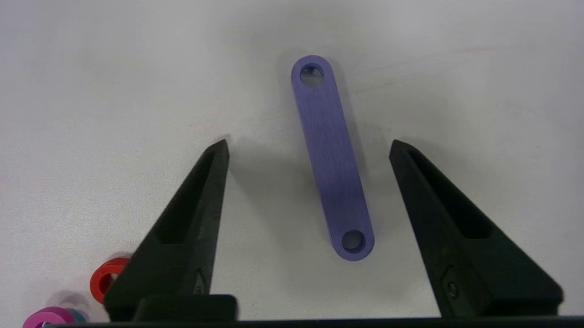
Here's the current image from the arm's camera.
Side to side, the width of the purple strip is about 19mm.
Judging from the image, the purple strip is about 88mm long.
